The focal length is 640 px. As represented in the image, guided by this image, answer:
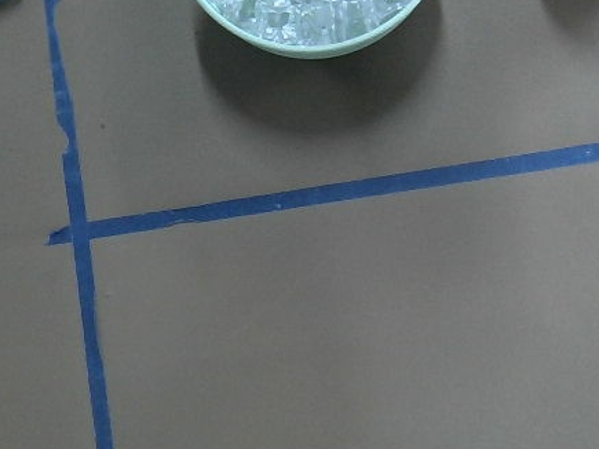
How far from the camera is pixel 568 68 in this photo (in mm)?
341

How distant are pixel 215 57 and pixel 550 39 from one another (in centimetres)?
18.3

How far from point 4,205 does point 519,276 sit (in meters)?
0.289

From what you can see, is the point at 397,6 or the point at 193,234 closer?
the point at 397,6

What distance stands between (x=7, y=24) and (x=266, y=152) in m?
0.167

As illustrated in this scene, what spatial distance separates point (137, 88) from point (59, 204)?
0.256 feet

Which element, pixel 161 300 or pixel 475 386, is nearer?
pixel 475 386

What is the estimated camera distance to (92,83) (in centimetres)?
36.9

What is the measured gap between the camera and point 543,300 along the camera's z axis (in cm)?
33.3

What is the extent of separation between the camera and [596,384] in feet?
1.072

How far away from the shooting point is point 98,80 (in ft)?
1.208

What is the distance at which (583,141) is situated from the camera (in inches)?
13.26

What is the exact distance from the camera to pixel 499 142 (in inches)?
13.46

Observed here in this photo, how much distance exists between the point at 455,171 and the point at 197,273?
0.498 feet

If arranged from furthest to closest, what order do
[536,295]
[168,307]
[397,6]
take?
1. [168,307]
2. [536,295]
3. [397,6]

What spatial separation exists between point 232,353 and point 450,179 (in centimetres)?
15.3

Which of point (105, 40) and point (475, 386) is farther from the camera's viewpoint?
point (105, 40)

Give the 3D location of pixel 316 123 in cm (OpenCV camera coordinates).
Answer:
(0.9, -5.6, 35.3)

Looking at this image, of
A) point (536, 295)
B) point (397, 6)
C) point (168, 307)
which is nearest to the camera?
point (397, 6)

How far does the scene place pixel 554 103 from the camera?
0.340 metres

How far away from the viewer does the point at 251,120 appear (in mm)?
357

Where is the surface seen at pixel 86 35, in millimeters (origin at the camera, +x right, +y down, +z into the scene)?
(-120, -106, 371)

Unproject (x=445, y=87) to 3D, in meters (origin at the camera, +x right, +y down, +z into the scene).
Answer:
(0.080, -0.075, 0.347)
